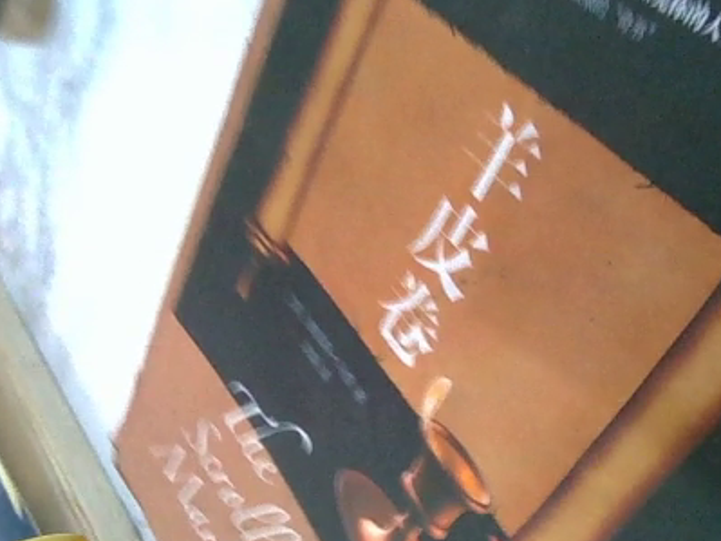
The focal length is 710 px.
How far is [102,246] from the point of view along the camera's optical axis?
24.8cm

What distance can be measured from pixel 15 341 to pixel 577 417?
25.4 cm

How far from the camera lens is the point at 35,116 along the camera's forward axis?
276mm

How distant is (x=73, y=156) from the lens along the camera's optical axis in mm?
258

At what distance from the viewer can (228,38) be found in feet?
0.62

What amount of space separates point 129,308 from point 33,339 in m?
0.08

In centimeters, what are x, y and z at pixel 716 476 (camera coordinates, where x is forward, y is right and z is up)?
(8.9, 4.8, -2.8)

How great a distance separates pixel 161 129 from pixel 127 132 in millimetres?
20

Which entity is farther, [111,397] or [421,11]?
[111,397]

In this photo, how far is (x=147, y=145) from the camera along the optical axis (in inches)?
8.76

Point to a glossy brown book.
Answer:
(555, 279)

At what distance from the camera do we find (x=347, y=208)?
0.14 meters

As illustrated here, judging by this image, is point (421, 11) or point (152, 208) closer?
point (421, 11)

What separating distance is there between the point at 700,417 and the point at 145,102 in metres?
0.18

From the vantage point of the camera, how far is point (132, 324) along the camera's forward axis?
238mm

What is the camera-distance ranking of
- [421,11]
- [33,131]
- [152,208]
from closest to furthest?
[421,11] → [152,208] → [33,131]

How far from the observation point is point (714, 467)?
0.09 meters

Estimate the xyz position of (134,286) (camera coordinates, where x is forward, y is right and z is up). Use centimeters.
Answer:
(23.6, -7.1, -0.5)
